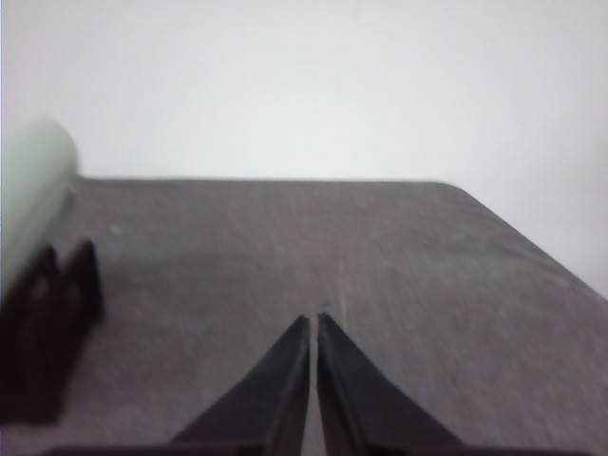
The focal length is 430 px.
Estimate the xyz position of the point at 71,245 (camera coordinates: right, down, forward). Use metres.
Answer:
(-0.276, 0.022, 0.496)

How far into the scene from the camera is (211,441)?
0.218 feet

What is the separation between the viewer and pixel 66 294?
30.0 centimetres

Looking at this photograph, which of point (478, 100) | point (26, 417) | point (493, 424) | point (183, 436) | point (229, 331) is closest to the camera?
point (183, 436)

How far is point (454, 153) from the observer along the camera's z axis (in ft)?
2.47

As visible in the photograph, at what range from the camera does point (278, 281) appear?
46.6 centimetres

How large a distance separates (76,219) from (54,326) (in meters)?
0.32

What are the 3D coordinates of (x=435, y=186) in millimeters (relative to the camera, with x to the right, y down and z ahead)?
(227, -74, 793)

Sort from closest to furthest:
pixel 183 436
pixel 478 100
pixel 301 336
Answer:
pixel 183 436 < pixel 301 336 < pixel 478 100

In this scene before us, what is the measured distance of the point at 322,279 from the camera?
0.47 m

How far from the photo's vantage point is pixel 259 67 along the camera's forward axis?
656 mm

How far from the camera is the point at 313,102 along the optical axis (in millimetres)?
688

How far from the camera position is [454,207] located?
71.2 centimetres

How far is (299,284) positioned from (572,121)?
60.0 centimetres

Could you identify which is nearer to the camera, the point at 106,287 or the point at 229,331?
the point at 229,331

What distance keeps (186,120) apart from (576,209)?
28.89 inches

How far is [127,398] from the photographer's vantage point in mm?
311

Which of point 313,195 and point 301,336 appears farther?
point 313,195

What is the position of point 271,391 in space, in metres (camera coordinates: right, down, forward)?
(-0.008, 0.031, 0.082)

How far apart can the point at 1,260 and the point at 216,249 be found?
0.30 m

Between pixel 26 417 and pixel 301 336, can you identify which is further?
pixel 26 417

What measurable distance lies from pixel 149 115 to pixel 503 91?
0.57 metres

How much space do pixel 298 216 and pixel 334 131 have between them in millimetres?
176
